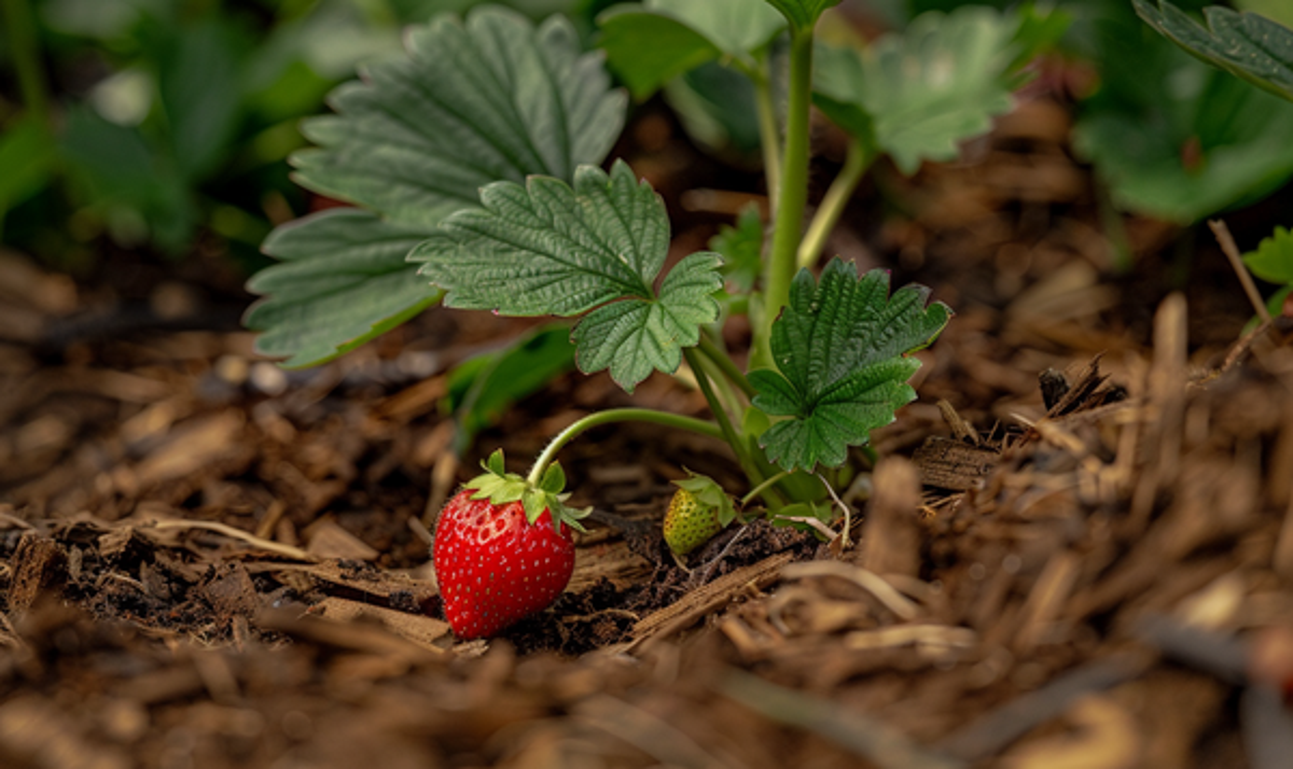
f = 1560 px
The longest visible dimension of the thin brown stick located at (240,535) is 0.038 metres.
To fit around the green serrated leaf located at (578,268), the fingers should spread 0.043 metres.
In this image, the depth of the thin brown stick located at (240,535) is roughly 0.357 metres.
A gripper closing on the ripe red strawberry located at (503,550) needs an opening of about 0.029 metres.
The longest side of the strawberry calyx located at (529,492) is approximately 0.023 metres.
